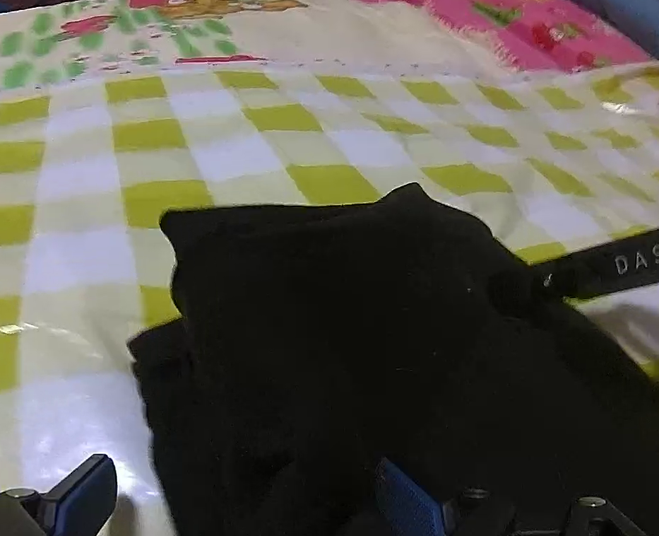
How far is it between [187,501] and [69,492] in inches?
2.04

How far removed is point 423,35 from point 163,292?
2.287ft

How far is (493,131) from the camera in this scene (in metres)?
0.52

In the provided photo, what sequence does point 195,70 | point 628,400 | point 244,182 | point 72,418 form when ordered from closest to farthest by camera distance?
1. point 72,418
2. point 628,400
3. point 244,182
4. point 195,70

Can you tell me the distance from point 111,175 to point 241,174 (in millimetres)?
87

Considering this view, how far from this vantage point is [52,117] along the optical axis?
403 millimetres

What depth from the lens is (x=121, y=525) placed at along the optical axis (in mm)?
142

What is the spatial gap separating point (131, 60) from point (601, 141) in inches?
22.13

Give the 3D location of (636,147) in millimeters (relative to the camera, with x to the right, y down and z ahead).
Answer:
(391, -161, 571)

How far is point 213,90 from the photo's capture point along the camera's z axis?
0.47 meters

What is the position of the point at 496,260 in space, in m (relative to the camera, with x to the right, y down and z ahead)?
(0.089, -0.006, 0.270)

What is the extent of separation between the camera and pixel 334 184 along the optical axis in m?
0.35

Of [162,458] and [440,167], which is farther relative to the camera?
[440,167]

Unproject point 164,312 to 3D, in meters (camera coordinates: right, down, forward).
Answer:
(-0.073, 0.019, 0.226)

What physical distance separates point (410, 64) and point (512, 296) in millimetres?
486

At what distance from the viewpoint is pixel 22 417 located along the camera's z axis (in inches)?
6.67

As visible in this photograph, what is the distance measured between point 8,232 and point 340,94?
0.35 m

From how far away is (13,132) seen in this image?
37.5cm

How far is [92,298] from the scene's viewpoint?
22.8cm

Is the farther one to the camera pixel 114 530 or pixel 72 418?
pixel 72 418

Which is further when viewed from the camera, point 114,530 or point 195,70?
point 195,70

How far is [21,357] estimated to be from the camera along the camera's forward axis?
0.629 feet

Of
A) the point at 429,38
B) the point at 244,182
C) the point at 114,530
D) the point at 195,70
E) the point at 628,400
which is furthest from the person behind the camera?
the point at 429,38
